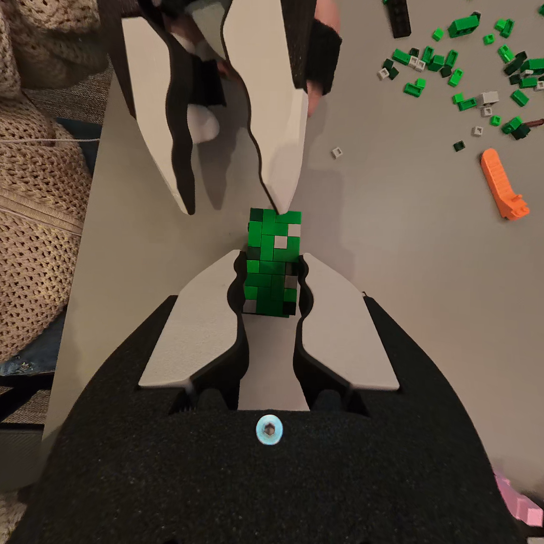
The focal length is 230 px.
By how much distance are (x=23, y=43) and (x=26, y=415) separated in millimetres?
1171

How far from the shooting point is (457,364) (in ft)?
0.722

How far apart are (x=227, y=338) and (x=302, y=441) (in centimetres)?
3.7

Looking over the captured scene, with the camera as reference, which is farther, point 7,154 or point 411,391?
point 7,154

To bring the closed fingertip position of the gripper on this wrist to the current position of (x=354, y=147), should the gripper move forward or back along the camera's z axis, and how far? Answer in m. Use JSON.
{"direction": "forward", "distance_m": 0.072}

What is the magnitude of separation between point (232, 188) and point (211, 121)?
5.7 cm

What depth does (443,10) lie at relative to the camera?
0.225 meters

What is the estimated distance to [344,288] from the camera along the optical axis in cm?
9.7

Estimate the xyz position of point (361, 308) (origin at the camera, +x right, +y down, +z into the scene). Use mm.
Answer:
(34, 14, 87)

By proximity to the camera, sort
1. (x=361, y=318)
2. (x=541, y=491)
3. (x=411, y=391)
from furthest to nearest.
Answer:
1. (x=541, y=491)
2. (x=361, y=318)
3. (x=411, y=391)

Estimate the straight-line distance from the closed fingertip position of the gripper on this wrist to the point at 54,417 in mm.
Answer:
224

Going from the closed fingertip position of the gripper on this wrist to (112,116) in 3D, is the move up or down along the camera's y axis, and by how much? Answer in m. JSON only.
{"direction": "up", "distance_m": 0.124}

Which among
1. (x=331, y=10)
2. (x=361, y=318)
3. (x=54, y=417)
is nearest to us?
(x=361, y=318)

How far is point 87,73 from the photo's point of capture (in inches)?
10.88

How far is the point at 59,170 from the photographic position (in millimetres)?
254

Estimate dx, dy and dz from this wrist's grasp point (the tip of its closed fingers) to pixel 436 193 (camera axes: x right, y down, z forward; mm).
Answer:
(160, -67, 79)

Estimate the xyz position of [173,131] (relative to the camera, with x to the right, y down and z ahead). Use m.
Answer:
(-0.053, -0.075, 0.122)

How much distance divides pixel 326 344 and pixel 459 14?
0.361 metres

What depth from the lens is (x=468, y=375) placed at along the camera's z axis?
0.221m

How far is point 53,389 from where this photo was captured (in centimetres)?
18.8

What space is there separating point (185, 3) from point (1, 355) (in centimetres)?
38.8

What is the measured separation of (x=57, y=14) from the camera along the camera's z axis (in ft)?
0.620

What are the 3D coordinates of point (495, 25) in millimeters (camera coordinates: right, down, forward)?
(223, -246, 228)

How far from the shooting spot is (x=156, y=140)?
0.126 m

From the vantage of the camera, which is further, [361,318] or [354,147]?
[354,147]

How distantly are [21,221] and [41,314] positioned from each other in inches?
4.38

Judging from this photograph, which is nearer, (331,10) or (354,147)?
(331,10)
